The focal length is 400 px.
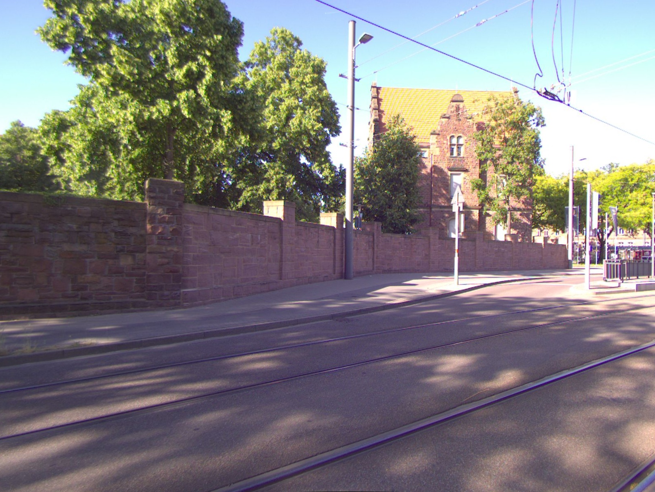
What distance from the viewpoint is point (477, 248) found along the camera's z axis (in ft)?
88.8

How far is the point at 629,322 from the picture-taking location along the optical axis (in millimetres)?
8416

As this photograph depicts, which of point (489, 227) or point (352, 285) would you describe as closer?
point (352, 285)

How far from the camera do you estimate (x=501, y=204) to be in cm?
3855

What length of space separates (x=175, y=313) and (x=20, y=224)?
3.24 meters

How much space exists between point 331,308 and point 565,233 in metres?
33.7

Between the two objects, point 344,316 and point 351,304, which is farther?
point 351,304

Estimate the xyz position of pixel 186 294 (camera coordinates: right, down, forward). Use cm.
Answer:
(-321, 107, 939)

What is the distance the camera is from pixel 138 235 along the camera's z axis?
8.98m

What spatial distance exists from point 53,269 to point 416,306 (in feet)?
26.7

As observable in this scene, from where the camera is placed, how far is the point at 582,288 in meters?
14.6

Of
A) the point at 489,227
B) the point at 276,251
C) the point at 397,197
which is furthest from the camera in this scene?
the point at 489,227

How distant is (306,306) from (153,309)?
3294 mm

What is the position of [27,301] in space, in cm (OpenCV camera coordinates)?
(-566, 101, 801)

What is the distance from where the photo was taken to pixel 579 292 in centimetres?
1395

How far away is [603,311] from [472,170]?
3534 cm

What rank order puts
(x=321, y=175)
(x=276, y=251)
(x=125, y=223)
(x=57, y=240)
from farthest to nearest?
(x=321, y=175) → (x=276, y=251) → (x=125, y=223) → (x=57, y=240)

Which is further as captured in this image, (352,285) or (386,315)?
(352,285)

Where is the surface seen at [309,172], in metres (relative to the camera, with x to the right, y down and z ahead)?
(-1.50, -5.90, 33.90)

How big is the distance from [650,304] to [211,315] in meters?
12.1

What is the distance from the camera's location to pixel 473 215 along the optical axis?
42667 millimetres

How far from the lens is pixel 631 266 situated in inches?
816

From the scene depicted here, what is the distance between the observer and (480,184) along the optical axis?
128ft
